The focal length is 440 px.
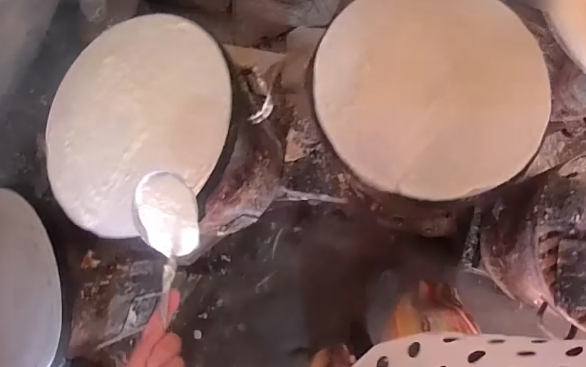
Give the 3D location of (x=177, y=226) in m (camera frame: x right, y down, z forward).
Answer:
(-0.137, 0.048, 0.501)

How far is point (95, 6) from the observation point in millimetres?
1339

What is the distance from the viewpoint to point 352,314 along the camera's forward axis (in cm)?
144.6

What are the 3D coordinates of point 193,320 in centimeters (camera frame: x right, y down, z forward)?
(-40.0, 50.6, 159.9)

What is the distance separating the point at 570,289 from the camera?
0.64 m

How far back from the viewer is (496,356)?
1.002 ft

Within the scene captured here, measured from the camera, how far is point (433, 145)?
631 mm

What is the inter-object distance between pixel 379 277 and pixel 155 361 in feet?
3.68

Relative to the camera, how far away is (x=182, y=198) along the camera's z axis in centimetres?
50.1

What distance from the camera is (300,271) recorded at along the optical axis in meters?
1.52

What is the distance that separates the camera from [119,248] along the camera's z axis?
99.1 centimetres

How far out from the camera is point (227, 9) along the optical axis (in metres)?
1.64

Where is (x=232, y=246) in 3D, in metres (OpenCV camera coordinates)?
(-0.231, 0.227, 1.614)
